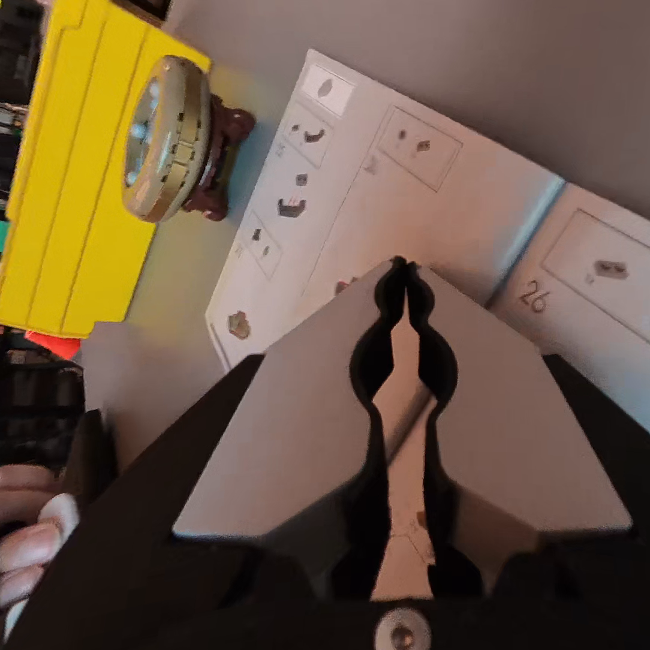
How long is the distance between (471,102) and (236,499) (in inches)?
5.56

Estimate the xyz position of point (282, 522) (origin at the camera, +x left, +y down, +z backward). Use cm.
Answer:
(0.5, 2.6, -6.9)

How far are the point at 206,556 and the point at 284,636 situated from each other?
17mm

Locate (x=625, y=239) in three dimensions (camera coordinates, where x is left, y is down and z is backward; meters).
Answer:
(-0.070, -0.020, -0.101)

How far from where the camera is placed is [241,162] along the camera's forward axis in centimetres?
32.4

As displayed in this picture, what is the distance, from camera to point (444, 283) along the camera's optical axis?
116mm

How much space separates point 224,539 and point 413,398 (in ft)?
0.301

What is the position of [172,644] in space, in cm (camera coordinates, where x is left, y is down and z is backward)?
(1.5, 3.3, -5.5)

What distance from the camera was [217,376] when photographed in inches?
11.98

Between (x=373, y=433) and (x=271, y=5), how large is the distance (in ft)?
1.101

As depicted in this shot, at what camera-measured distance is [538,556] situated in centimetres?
5.8

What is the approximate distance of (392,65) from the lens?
19.6cm

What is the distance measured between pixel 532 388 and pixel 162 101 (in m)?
0.276

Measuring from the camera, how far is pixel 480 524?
0.220 feet

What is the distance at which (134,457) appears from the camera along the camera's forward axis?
0.422 m

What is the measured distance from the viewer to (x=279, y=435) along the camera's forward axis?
8.2 cm

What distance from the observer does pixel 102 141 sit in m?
0.417
